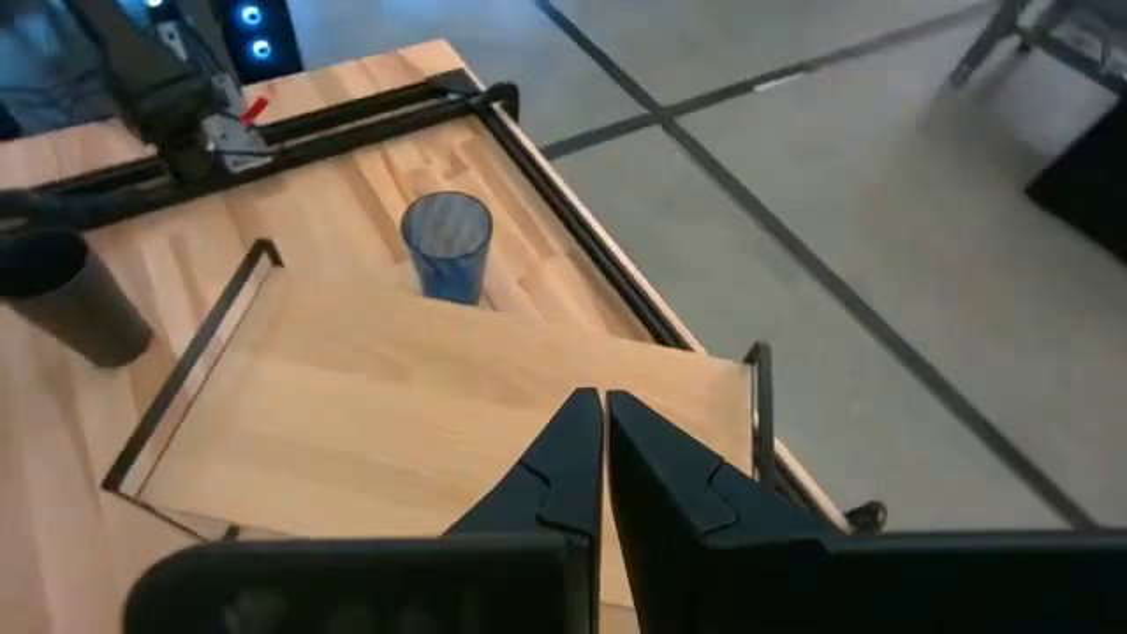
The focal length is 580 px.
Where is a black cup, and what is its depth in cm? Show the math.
Position in the image: (111, 328)
Edge pixels: (45, 332), (98, 259)
Size in pixels = sqrt((98 - 45)**2 + (332 - 259)**2) = 90 px
Actual size ~ 8.0 cm
Depth = focal length * actual size / size in pixels = 580 * 8.0 / 90 = 51.6 cm
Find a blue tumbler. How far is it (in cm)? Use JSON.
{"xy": [448, 221], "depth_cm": 60.2}
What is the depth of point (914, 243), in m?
2.031
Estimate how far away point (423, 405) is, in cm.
42.0
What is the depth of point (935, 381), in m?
1.709
